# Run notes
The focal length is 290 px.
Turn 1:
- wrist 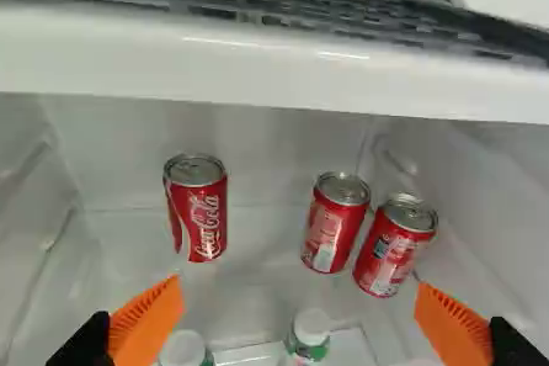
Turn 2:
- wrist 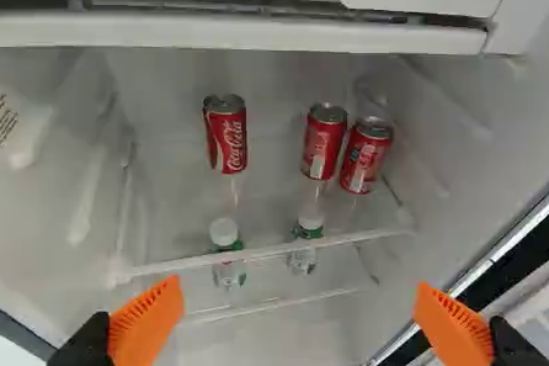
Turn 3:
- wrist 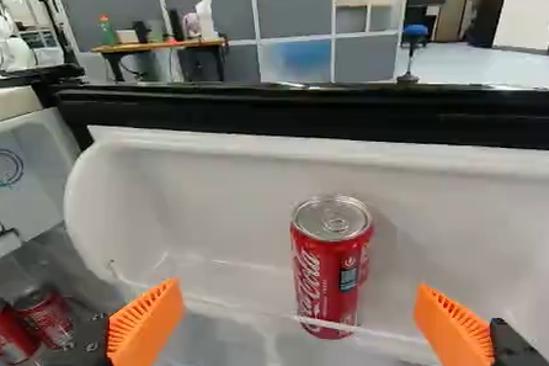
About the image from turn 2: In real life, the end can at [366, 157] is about 112 mm long.
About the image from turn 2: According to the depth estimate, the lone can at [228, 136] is 402 mm from the camera.
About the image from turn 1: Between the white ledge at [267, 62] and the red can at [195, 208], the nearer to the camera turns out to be the white ledge.
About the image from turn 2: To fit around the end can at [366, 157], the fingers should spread 55 mm.
